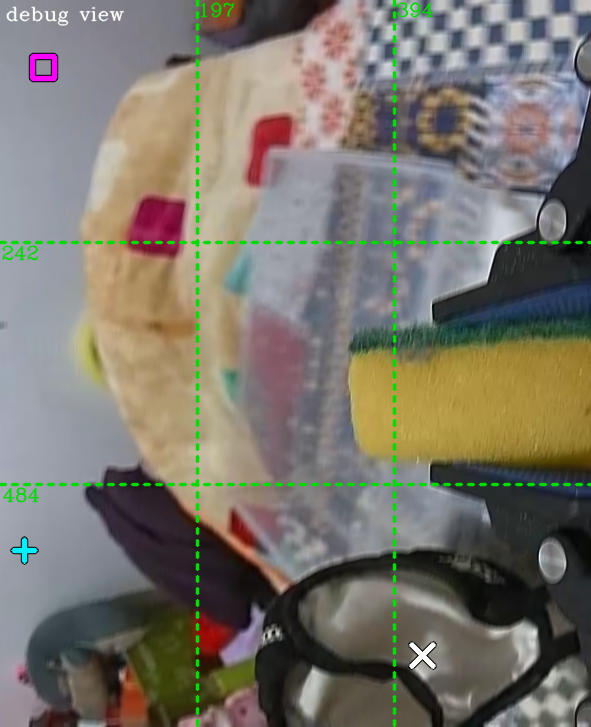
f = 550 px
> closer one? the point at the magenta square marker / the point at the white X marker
point at the white X marker
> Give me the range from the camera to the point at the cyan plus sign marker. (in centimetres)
157.5
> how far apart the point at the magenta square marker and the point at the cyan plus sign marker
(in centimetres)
149.5
